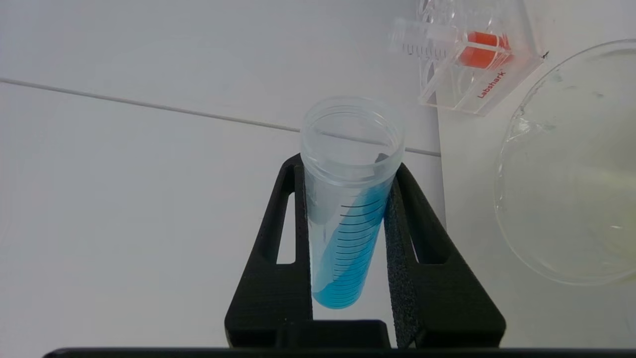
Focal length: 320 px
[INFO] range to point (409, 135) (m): 0.46
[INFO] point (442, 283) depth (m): 0.07
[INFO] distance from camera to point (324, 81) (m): 0.47
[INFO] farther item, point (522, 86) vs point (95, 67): point (95, 67)
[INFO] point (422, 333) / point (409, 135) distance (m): 0.42
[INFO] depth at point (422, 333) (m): 0.06
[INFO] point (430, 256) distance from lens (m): 0.09
